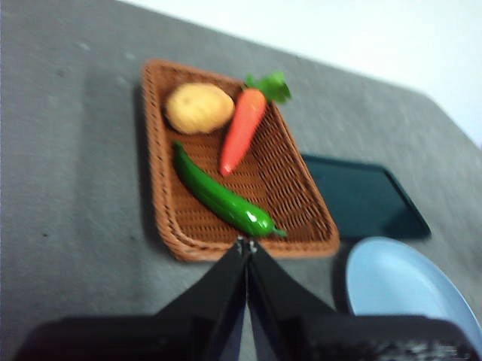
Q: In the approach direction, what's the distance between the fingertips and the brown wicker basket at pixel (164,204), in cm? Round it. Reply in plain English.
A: For the fingertips to be even with the brown wicker basket at pixel (164,204), the arm must advance 16 centimeters.
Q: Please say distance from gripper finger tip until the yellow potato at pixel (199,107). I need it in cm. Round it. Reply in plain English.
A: The yellow potato at pixel (199,107) is located 32 centimeters from the end effector's fingertips.
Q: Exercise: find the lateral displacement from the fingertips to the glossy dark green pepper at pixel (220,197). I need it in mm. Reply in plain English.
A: For the fingers to line up with the glossy dark green pepper at pixel (220,197), the hand should shift 28 millimeters left.
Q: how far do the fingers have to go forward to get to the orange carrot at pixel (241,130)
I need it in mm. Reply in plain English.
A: Along the tool axis, the orange carrot at pixel (241,130) sits beyond the tool tip by 322 millimeters.
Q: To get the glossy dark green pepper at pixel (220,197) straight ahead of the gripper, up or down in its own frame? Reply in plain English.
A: In the tool frame, the vertical direction toward the glossy dark green pepper at pixel (220,197) is down.
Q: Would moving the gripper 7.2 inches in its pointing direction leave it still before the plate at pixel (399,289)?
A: yes
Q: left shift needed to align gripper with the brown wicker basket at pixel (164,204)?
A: yes
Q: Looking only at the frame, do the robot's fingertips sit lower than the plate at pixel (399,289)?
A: No.
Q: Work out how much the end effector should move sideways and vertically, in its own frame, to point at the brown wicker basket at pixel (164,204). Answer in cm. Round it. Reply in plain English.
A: To line the gripper up with the brown wicker basket at pixel (164,204) in its own frame, it should move 7 centimeters left and 5 centimeters down.
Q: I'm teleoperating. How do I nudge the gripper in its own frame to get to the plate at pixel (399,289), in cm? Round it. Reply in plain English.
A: In the end effector's own frame, reaching the plate at pixel (399,289) takes a move of 20 centimeters right, 22 centimeters down and 26 centimeters forward.
